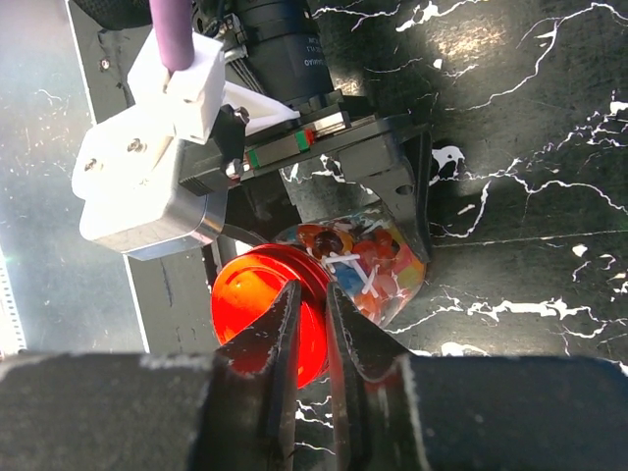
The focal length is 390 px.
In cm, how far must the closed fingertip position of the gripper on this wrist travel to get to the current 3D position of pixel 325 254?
3.7

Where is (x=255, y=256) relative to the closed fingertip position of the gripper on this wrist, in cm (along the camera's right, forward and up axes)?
(-2.5, 1.4, 1.2)

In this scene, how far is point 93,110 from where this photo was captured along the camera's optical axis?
0.415 meters

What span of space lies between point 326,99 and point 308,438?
30.0 centimetres

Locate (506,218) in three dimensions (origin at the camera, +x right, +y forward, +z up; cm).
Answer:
(11.4, 23.0, 1.3)

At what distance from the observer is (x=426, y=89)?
0.788 ft

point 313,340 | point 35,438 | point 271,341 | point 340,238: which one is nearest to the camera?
point 35,438

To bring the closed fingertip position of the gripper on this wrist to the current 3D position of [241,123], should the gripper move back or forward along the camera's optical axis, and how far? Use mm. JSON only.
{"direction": "back", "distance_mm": 29}

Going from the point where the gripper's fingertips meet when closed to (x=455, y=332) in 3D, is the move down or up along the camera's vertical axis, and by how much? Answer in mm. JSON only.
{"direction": "down", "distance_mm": 43}

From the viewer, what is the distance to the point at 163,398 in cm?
3.7

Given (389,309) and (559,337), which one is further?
(559,337)

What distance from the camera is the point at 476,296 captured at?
0.811ft

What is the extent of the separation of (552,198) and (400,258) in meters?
0.093

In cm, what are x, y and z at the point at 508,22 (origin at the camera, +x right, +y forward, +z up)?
(10.6, 21.1, 12.1)

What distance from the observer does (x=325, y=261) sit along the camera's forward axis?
18.0 centimetres

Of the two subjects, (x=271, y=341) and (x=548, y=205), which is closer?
(x=271, y=341)

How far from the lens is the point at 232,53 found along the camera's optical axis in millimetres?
163

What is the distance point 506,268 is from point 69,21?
0.494m

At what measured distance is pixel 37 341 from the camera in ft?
1.953

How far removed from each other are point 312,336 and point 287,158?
73mm

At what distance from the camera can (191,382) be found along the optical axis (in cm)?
4.0

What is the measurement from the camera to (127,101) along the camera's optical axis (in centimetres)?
38.4

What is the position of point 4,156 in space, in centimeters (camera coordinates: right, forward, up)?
(-44.8, 54.2, 11.9)

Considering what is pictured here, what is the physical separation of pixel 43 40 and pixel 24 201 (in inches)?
8.80

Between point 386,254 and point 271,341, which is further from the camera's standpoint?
point 386,254

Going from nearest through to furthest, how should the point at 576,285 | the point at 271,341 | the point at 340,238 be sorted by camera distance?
the point at 271,341 < the point at 340,238 < the point at 576,285

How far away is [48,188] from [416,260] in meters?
0.496
